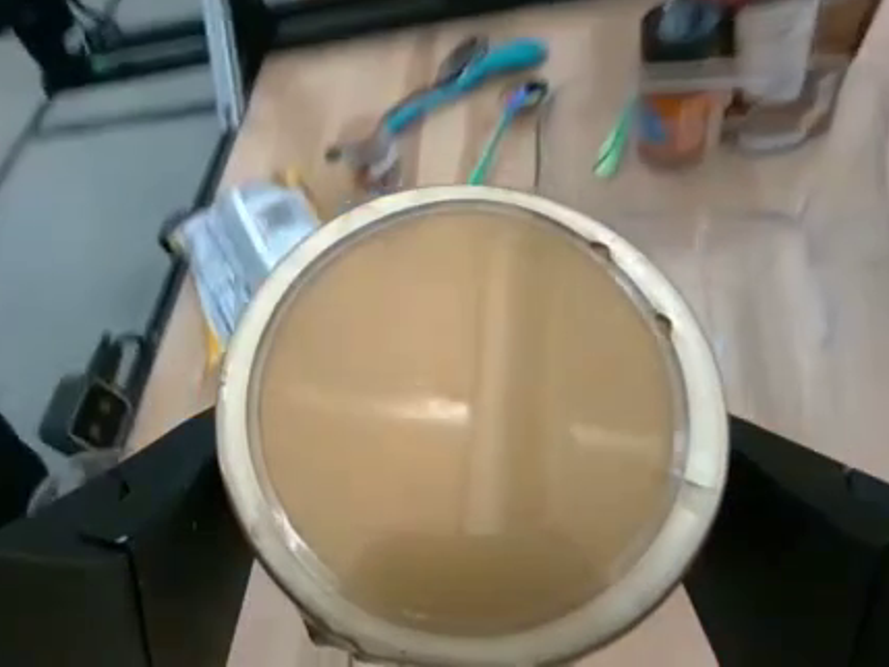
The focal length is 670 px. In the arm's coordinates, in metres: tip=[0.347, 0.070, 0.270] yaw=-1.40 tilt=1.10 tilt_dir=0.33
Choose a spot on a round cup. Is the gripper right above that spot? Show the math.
Round cup: pixel (469, 419)
Where the gripper would land: (451, 411)
Offset right in the image ≈ 0.006 m
Offset up in the image ≈ -0.016 m
Image right, in the arm's axes = (cos(yaw), sin(yaw)) = (cos(-1.40), sin(-1.40)) = (0.170, -0.985)
Image up, in the arm's axes = (-sin(yaw), cos(yaw)) = (0.985, 0.170)
Move = offset right × image right + offset up × image up = 0.006 × (0.170, -0.985) + (-0.016) × (0.985, 0.170) = (-0.015, -0.009) m
Target = tip + move = (0.347, 0.070) + (-0.015, -0.009) = (0.332, 0.061) m
Distance to move = √((-0.015)² + (-0.009)²) = 0.017 m
Lined up (within 0.02 m)? 0.017 < 0.02, so yes
